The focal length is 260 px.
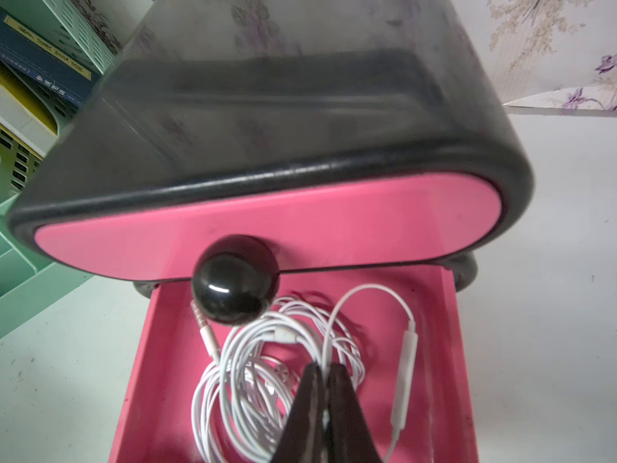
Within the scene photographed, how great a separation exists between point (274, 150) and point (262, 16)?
3.20 inches

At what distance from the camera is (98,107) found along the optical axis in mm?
115

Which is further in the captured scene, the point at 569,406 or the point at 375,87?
the point at 569,406

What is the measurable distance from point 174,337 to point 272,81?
15.3 centimetres

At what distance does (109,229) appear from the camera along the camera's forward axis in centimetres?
9.6

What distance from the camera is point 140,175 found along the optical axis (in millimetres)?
86

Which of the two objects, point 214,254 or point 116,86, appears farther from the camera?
point 116,86

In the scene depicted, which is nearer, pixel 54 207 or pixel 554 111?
pixel 54 207

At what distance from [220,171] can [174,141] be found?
2.6 centimetres

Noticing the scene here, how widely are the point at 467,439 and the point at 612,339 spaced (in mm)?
169

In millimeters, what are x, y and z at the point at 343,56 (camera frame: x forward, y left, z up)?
(88, -12, 56)

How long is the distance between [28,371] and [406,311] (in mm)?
396

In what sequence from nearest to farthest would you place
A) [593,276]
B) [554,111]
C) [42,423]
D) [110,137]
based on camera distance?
[110,137]
[593,276]
[42,423]
[554,111]

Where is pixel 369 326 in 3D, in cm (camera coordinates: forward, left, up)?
(14.8, -3.6, -5.1)

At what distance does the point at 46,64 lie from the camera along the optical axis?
344 millimetres

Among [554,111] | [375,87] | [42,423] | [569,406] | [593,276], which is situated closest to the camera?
[375,87]

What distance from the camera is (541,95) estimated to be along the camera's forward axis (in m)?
0.296

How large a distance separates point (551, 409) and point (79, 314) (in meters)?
0.450

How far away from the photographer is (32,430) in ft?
0.849

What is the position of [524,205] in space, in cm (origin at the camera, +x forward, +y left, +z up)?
(7.6, -6.6, 0.7)

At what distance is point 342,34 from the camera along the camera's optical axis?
95 mm

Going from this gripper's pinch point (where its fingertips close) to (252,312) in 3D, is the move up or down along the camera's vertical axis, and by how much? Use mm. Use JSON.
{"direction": "up", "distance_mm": 24}

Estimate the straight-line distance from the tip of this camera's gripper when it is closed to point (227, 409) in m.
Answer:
0.068

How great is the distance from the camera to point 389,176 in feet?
0.225

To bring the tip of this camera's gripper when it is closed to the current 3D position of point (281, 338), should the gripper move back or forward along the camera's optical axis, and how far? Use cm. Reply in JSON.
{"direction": "forward", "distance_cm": 4.3}

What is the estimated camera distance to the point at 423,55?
0.077m

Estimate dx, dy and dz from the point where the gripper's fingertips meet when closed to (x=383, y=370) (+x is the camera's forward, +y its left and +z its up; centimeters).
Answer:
(4.3, -3.6, -2.0)
